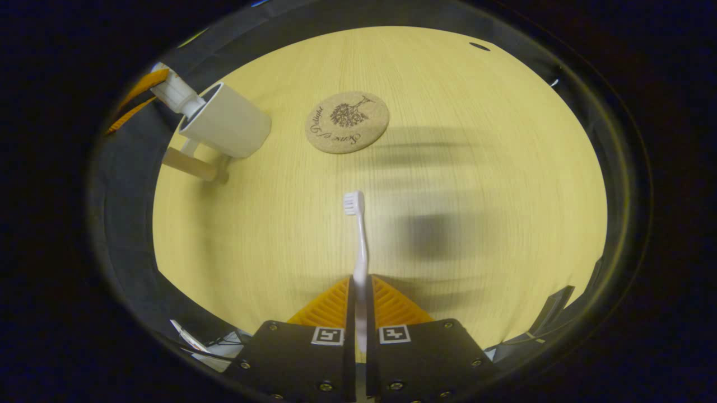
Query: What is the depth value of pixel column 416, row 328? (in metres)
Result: Roughly 0.071 metres from the viewpoint.
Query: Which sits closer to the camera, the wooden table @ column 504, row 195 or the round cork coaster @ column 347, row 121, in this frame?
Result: The wooden table is nearer.
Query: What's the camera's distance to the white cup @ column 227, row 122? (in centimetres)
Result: The depth is 12.5 centimetres.
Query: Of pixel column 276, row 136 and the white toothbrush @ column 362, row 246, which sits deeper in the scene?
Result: pixel column 276, row 136
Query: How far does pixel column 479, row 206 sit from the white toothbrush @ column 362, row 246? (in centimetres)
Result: Best guess: 10.3 centimetres.
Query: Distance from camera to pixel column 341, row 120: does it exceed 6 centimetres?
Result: yep
